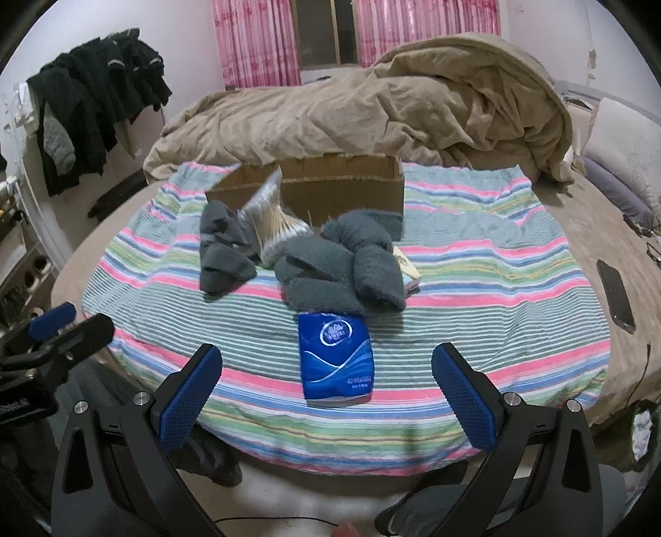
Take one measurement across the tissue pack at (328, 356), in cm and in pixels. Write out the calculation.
Actual size ≈ 5.8 cm
Edges: (300, 359), (372, 353)
Size in pixels = √((372 - 300)² + (359 - 353)²) = 72 px
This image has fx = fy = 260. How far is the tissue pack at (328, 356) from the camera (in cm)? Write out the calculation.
Distance from the camera = focal length · actual size / size in pixels = 260 · 5.8 / 72 = 20.9 cm
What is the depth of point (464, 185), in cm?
39.4
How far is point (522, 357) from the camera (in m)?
0.170
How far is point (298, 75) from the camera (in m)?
2.157
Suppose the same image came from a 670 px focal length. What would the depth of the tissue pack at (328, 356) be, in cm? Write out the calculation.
Distance from the camera = focal length · actual size / size in pixels = 670 · 5.8 / 72 = 54.0 cm
